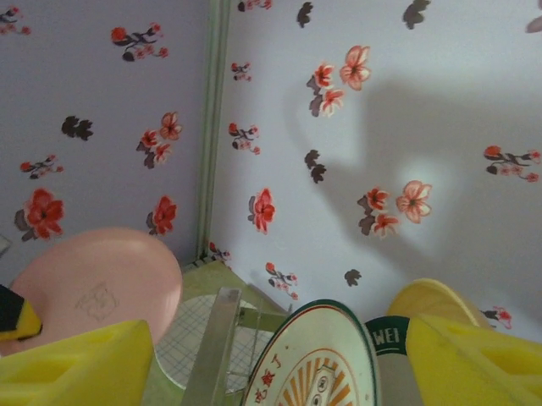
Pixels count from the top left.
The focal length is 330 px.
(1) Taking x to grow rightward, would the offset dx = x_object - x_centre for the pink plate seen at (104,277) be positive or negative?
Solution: negative
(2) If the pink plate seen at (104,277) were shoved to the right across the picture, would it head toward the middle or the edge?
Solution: the middle
